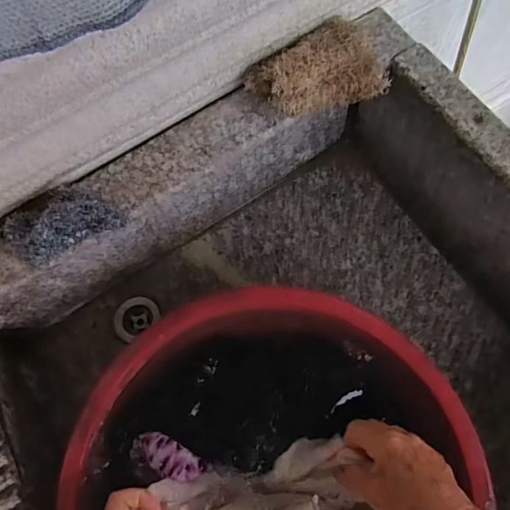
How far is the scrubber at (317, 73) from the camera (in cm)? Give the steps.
Opposite edges: (259, 106), (374, 43)
Actual size: about 12.2 cm
Apparent size = sqrt((374 - 259)^2 + (106 - 43)^2) = 131 px
Focal length: about 480 px
Depth = focal length * actual size / apparent size = 480 * 12.2 / 131 = 44.7 cm
